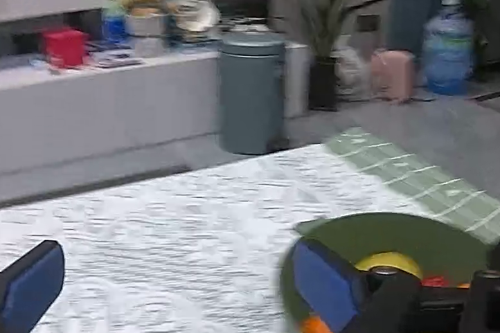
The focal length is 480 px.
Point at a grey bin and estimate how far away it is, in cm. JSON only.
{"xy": [249, 56], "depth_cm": 155.8}
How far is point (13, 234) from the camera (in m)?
0.528
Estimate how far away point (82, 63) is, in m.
1.705
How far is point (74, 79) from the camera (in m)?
1.585
